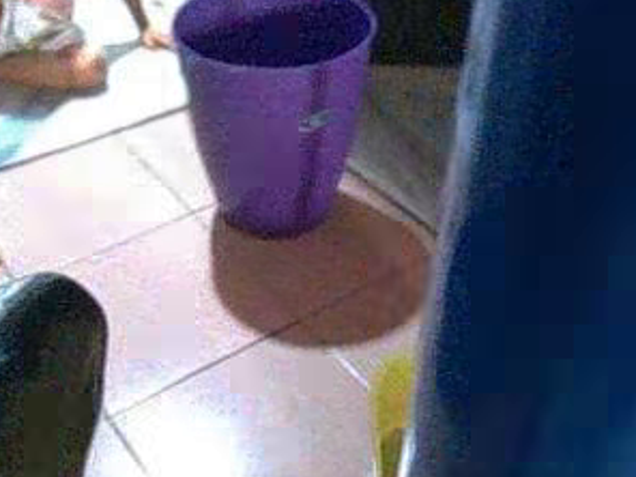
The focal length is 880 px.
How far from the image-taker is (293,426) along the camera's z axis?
3.309 feet

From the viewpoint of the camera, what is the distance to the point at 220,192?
4.068 feet

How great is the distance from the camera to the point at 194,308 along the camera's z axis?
1.145m

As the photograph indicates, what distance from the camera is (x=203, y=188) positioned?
1350 mm

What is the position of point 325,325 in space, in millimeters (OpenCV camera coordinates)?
(10, 116, 1144)

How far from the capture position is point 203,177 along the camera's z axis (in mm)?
1369

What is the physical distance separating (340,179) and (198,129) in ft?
0.730

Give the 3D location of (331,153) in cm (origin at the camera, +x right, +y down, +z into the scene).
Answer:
(1.9, -11.5, 120.7)

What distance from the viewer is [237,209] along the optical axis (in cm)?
124.4

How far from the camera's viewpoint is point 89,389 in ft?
0.308

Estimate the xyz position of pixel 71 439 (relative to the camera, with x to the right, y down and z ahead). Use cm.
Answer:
(-2.5, 2.1, 8.7)

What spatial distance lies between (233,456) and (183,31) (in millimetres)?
589

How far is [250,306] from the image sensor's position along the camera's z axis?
1.160 metres

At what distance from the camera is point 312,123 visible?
45.02 inches
